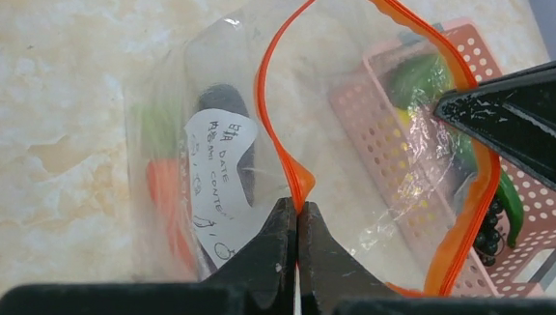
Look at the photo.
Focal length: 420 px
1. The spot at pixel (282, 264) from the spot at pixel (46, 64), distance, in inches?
~13.5 inches.
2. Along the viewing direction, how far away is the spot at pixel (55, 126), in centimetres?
~34.2 centimetres.
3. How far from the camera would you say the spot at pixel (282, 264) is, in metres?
~0.089 metres.
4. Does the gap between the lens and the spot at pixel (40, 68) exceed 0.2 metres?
Yes.
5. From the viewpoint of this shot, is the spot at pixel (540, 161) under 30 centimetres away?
Yes.
